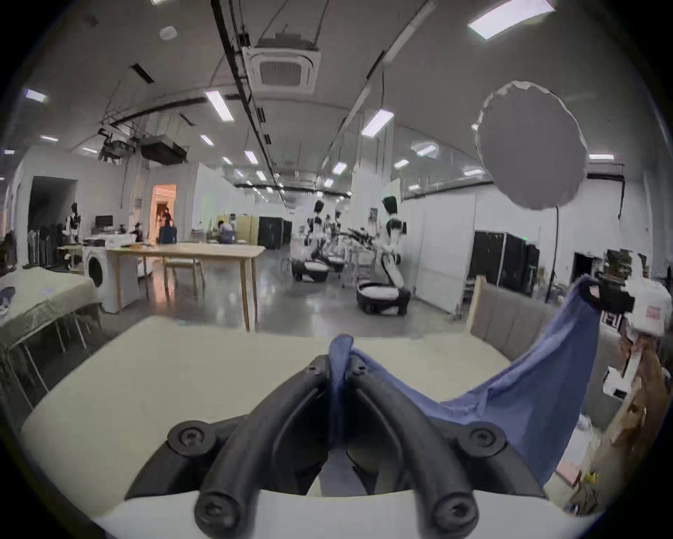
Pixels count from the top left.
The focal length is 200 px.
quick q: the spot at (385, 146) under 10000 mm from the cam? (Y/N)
Y.

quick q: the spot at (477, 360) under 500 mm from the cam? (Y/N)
N.

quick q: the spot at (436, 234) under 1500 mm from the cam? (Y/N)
N.

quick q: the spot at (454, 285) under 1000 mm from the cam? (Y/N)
N.

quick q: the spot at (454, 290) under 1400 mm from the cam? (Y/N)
N.

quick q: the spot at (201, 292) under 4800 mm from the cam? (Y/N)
Y.

